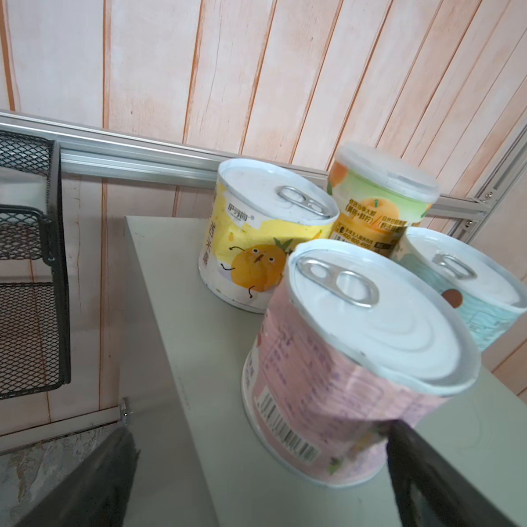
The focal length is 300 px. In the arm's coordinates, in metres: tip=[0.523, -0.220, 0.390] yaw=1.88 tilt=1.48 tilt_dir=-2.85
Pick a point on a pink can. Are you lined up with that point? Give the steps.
Pink can: pixel (363, 352)
Where the gripper would land if lowered straight down: (238, 485)
Error right in the picture ≈ 0.023 m
Error up in the picture ≈ 0.009 m
Picture right, in the arm's axes = (cos(yaw), sin(yaw)) = (cos(1.88), sin(1.88)) = (-0.304, 0.953)
Picture up, in the arm's axes = (-sin(yaw), cos(yaw)) = (-0.953, -0.304)
Move = error right × picture right + error up × picture up = 0.023 × (-0.304, 0.953) + 0.009 × (-0.953, -0.304) = (-0.016, 0.019) m
New position = tip + move = (0.523, -0.220) + (-0.016, 0.019) = (0.507, -0.201) m
Length of the move = √((-0.016)² + 0.019²) = 0.025 m
Lined up (within 0.02 m)? 0.025 ≥ 0.02, so no
